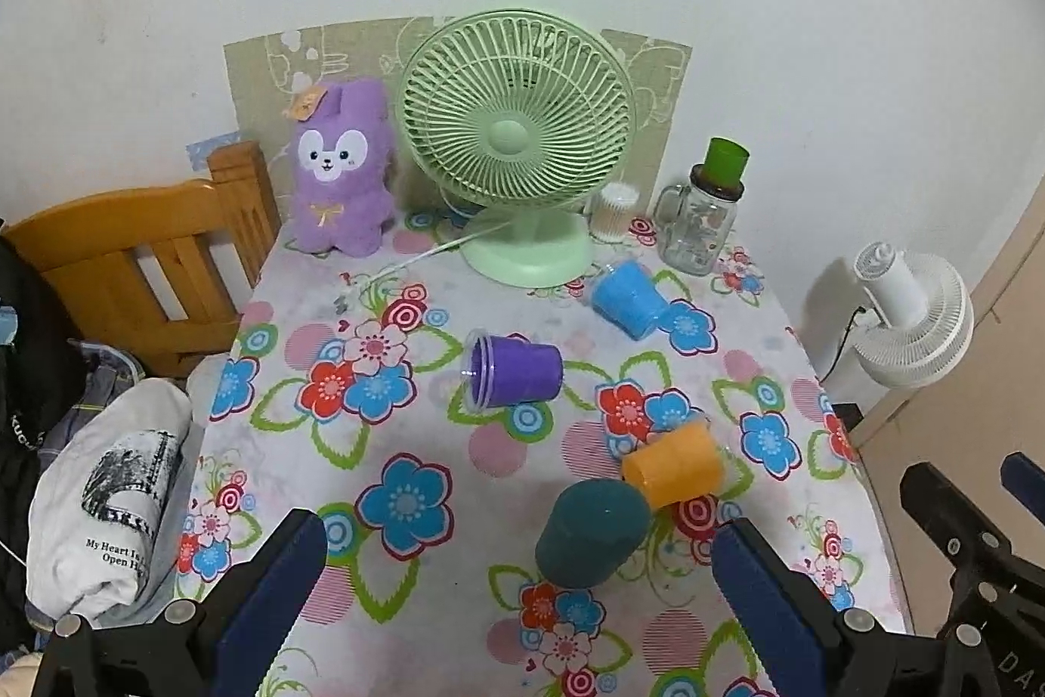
Prompt: When the purple cup near (x=512, y=372) is moved over to the dark teal cup near (x=592, y=534), does it end up farther from the camera or closer to it?
Response: closer

Prompt: Does the purple cup near (x=512, y=372) come in wider than 3cm?
Response: Yep.

Prompt: vertically in the picture, does the dark teal cup near (x=592, y=534) go down or up to reach the purple cup near (x=512, y=372)?
Response: up

